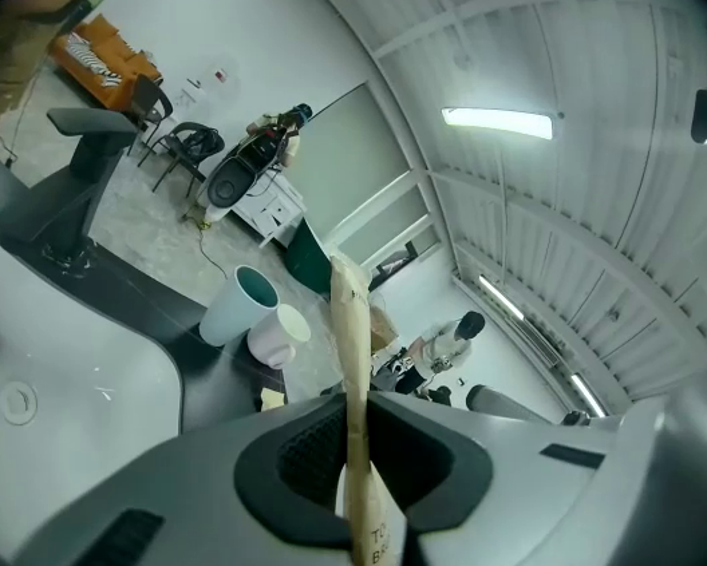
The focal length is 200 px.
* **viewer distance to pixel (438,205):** 3.74 m
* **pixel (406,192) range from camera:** 3.43 m
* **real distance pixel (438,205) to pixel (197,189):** 3.96 m
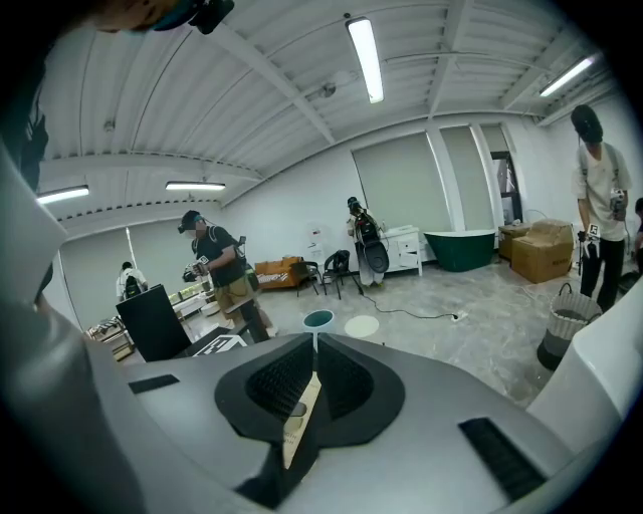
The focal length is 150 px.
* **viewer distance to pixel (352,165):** 2.73 m
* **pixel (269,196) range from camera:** 3.52 m
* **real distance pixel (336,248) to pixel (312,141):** 2.25 m
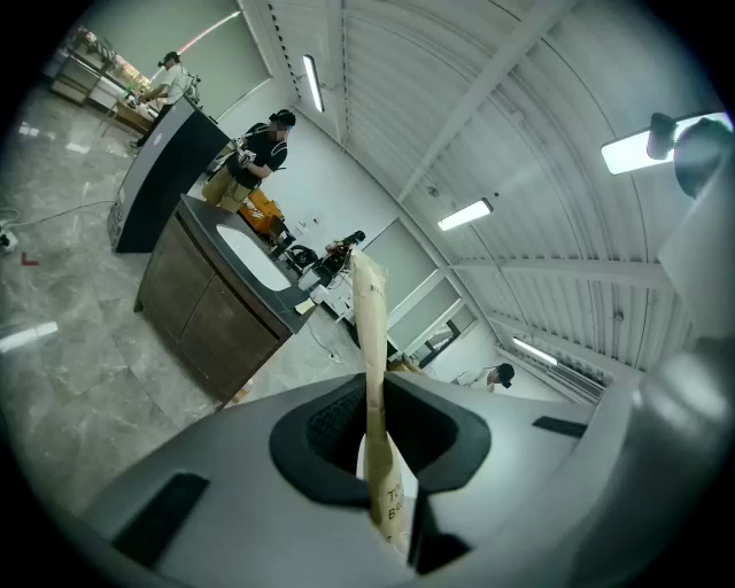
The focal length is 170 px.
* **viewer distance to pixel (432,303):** 4.16 m
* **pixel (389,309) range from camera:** 4.05 m
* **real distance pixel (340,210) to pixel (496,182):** 2.96 m
